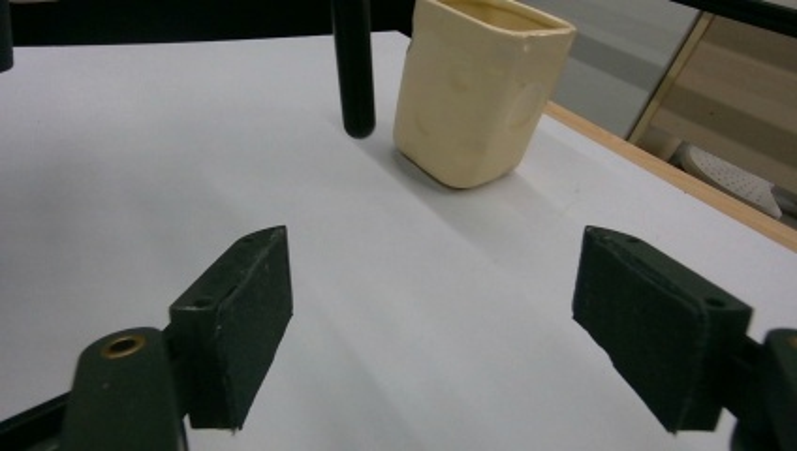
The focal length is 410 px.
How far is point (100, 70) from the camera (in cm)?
34.0
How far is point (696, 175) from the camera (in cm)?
163.8
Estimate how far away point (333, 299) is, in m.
0.200
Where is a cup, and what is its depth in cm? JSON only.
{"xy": [487, 51], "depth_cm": 22.1}
